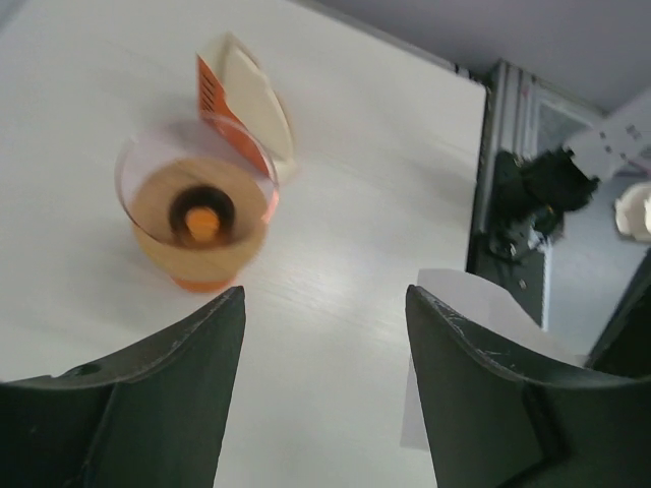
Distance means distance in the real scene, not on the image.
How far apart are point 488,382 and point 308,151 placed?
532 millimetres

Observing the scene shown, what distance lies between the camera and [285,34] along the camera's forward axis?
63.7cm

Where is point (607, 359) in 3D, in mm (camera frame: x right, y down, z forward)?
(134, 54, 188)

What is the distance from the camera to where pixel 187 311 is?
46.3 cm

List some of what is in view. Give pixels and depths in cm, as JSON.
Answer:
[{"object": "orange-printed pack", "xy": [249, 97], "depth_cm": 49.7}]

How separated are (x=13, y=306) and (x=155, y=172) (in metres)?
0.23

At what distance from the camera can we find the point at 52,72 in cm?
51.1

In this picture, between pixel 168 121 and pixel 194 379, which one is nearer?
pixel 194 379

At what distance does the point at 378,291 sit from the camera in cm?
53.6

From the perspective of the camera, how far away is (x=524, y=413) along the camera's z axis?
6.1 cm

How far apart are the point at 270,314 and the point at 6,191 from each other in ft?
1.10

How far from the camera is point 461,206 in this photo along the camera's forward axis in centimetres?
62.1

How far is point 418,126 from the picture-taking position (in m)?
0.65

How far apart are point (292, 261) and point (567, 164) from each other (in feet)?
1.22

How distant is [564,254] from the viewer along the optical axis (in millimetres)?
644

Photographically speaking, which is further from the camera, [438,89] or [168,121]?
[438,89]

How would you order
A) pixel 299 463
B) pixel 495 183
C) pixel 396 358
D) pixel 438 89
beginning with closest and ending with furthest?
pixel 299 463, pixel 396 358, pixel 495 183, pixel 438 89

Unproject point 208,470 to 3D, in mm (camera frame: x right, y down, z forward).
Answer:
(-32, 60, 105)
